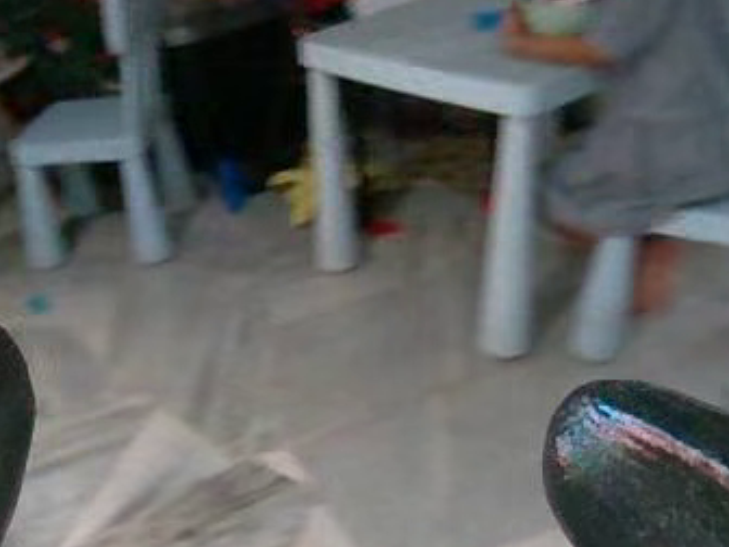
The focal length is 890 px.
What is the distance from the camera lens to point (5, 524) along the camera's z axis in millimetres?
94

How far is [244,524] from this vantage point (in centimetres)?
118.4

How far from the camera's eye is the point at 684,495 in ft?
0.27

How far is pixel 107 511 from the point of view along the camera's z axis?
1.21 metres
